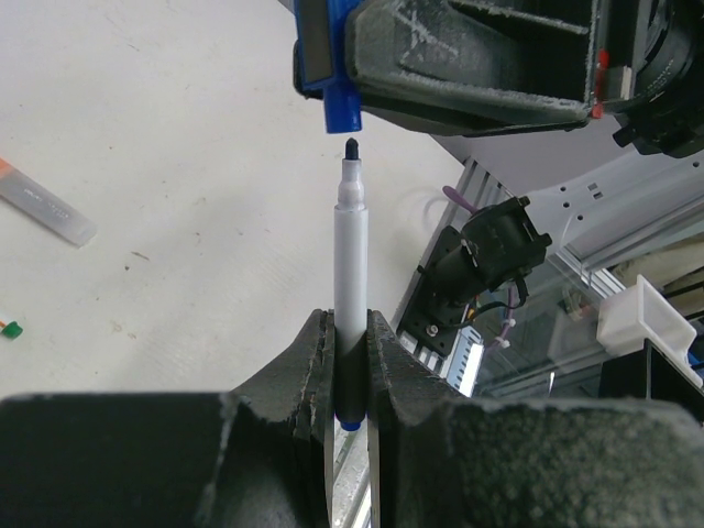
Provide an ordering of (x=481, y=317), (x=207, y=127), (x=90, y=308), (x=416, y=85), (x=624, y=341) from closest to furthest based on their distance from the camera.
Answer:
(x=416, y=85)
(x=90, y=308)
(x=207, y=127)
(x=481, y=317)
(x=624, y=341)

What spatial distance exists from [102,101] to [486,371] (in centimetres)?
52.3

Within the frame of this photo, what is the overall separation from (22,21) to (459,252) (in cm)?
50.6

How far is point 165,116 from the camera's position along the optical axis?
45.5 centimetres

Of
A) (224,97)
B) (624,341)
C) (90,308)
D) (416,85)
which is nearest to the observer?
(416,85)

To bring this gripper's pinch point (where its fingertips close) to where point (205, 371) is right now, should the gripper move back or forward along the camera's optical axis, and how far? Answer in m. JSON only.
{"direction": "forward", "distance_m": 0.205}

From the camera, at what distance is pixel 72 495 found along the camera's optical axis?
1.16 inches

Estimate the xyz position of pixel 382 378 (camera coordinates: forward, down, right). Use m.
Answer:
(0.088, 0.023, 0.006)

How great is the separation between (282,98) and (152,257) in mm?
300

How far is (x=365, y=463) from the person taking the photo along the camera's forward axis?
39.3cm

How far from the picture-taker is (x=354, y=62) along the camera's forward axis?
91mm

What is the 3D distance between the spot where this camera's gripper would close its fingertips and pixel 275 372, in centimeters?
6.1

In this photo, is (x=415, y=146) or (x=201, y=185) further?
(x=415, y=146)

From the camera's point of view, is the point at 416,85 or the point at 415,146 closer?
the point at 416,85

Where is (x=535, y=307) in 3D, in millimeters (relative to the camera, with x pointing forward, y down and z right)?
(683, 62, 290)

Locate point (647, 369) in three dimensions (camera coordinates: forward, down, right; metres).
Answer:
(0.572, 0.135, 0.395)

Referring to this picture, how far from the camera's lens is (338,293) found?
0.387 ft

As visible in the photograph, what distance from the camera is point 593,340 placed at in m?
0.70

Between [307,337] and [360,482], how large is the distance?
317 mm

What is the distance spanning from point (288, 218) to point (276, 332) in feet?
0.45

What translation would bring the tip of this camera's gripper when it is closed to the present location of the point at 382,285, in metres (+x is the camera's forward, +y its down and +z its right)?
(0.353, 0.002, 0.034)

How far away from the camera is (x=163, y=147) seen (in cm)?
43.5

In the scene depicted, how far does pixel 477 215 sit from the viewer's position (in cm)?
46.5

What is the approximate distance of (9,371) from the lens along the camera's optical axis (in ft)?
0.94

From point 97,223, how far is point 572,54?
371mm

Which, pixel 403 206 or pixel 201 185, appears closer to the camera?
pixel 201 185

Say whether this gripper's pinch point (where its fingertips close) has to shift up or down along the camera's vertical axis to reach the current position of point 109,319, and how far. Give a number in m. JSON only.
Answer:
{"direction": "down", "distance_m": 0.022}
